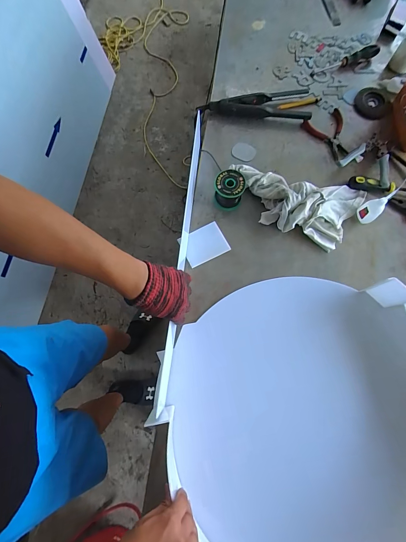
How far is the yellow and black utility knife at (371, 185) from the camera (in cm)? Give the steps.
Opposite edges: (348, 180), (394, 189)
Actual size parallel to the image plane ≈ 11.5 cm
Size in pixels = √((394 − 348)² + (189 − 180)²) = 47 px
Focal length ≈ 270 px
Distance from the camera = focal length × actual size / size in pixels = 270 × 11.5 / 47 = 66.1 cm
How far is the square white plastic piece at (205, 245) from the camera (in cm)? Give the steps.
Opposite edges: (185, 259), (226, 239)
Actual size parallel to the image plane ≈ 10.5 cm
Size in pixels = √((226 − 185)² + (259 − 239)²) = 46 px
Distance from the camera = focal length × actual size / size in pixels = 270 × 10.5 / 46 = 61.6 cm
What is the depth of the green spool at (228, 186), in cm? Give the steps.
Opposite edges: (230, 169), (230, 209)
Actual size parallel to the image plane ≈ 9.5 cm
Size in pixels = 209 − 169 = 40 px
Distance from the camera = focal length × actual size / size in pixels = 270 × 9.5 / 40 = 64.1 cm
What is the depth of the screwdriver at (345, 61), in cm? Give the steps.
Opposite edges: (311, 77), (379, 45)
Actual size parallel to the image plane ≈ 21.4 cm
Size in pixels = √((379 − 311)² + (77 − 45)²) = 75 px
Distance from the camera = focal length × actual size / size in pixels = 270 × 21.4 / 75 = 77.0 cm
